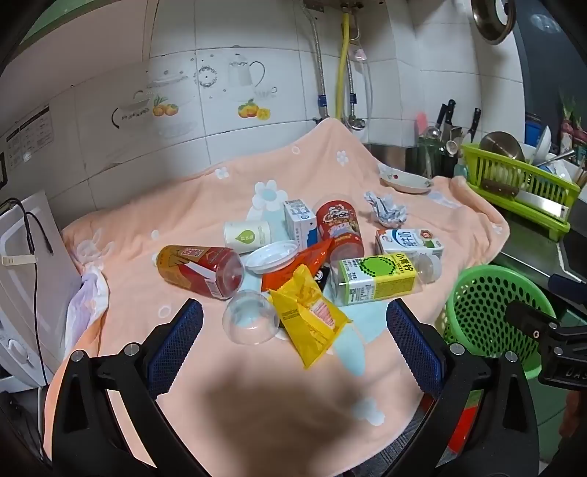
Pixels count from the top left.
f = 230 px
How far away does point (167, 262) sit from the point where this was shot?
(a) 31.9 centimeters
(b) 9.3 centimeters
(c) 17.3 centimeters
(a)
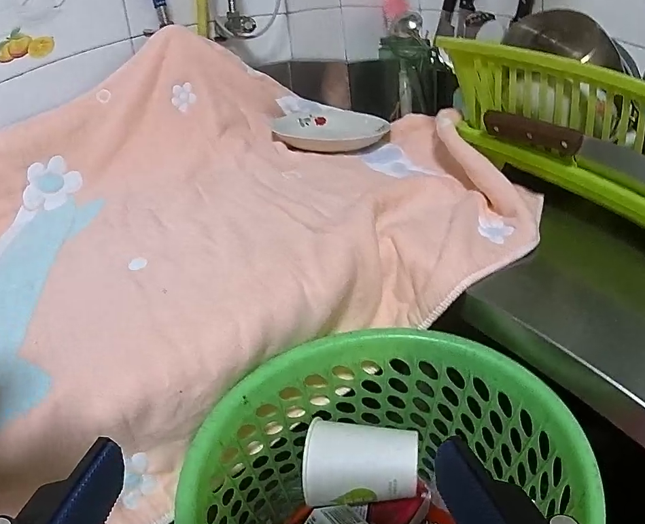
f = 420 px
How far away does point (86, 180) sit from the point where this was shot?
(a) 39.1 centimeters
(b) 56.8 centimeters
(b)
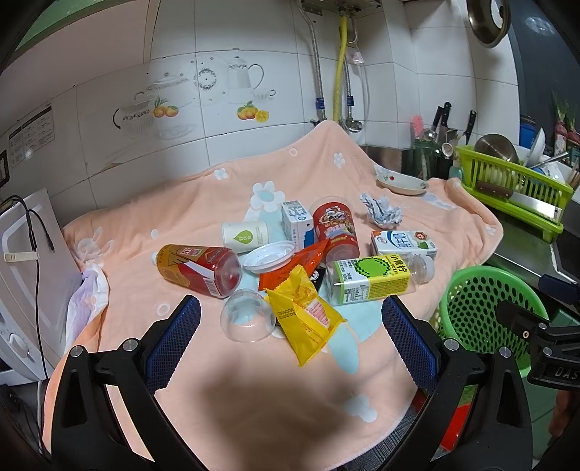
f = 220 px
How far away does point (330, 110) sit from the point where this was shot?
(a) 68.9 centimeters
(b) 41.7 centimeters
(a)
